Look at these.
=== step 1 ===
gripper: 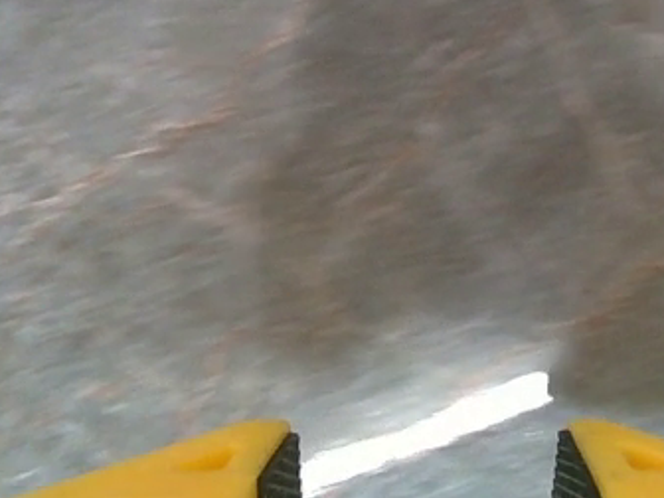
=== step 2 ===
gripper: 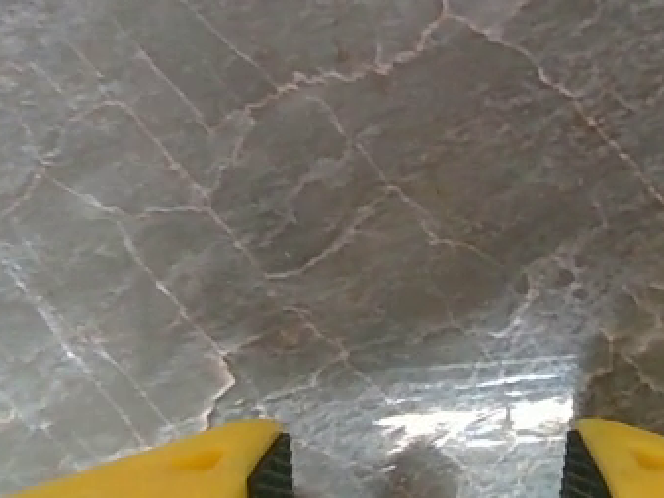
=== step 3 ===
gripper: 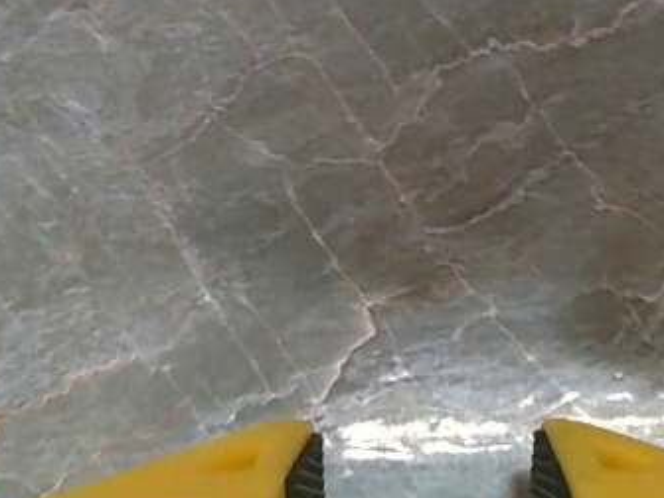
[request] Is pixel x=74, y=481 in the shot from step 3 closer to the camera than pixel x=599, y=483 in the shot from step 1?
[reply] No.
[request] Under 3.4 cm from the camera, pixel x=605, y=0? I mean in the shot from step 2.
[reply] No.
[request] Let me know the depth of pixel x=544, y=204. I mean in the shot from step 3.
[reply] Roughly 9.9 cm.
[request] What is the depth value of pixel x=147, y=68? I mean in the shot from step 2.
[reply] Roughly 9.7 cm.
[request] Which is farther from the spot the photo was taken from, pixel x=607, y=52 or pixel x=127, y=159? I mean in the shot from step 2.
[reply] Pixel x=127, y=159.
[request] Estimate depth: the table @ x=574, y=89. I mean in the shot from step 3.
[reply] Roughly 9.2 cm.
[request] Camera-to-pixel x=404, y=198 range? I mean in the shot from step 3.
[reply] Roughly 10.6 cm.
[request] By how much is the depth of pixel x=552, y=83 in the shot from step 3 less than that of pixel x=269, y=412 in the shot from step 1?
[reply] 2.0 cm.
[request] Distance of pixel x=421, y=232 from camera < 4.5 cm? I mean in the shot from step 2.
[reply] No.
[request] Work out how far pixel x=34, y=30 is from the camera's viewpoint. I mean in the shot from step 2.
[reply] Roughly 10.1 cm.
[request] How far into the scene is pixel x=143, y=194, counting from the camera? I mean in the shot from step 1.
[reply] Roughly 10.4 cm.
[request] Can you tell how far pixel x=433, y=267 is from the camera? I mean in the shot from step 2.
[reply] Roughly 9.4 cm.
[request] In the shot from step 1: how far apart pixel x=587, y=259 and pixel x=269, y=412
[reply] Roughly 4.9 cm.
